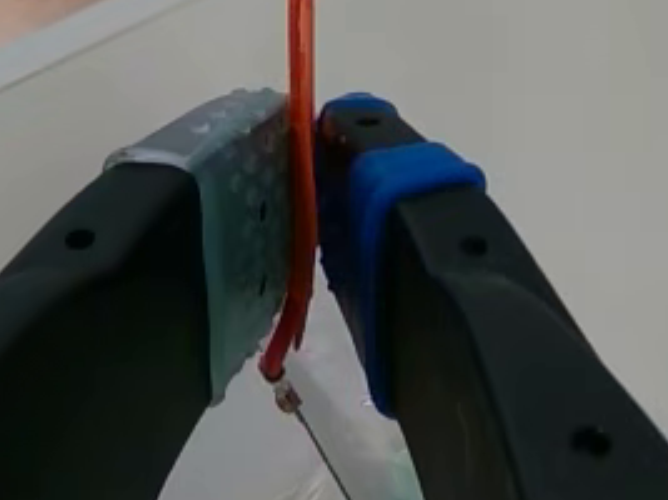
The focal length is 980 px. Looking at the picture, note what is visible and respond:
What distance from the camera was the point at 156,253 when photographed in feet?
0.31

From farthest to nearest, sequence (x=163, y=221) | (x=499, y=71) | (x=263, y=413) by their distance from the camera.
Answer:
(x=499, y=71)
(x=263, y=413)
(x=163, y=221)

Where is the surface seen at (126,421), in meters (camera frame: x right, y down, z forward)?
(-0.019, 0.015, 0.093)

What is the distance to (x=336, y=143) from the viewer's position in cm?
11.7

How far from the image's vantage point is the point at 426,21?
344 mm

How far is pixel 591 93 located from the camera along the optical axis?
1.076 ft

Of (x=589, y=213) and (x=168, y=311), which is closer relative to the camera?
(x=168, y=311)

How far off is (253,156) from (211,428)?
0.600ft

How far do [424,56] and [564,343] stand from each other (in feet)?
0.90

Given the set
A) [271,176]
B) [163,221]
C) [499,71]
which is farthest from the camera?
[499,71]

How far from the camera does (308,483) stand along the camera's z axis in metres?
0.28

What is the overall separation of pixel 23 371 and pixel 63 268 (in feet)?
0.04

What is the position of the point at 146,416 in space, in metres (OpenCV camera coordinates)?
(-0.018, 0.015, 0.097)

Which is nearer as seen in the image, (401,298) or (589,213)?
(401,298)

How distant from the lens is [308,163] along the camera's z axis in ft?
0.41

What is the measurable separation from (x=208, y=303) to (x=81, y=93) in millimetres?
247

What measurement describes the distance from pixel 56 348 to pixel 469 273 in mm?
35

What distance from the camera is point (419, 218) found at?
9.7cm

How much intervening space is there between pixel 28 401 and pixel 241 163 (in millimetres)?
42

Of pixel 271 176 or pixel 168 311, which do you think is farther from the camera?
pixel 271 176

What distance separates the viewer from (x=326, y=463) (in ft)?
0.92

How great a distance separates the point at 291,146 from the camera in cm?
12.5

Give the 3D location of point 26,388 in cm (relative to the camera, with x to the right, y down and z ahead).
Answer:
(-2.3, 1.0, 7.8)
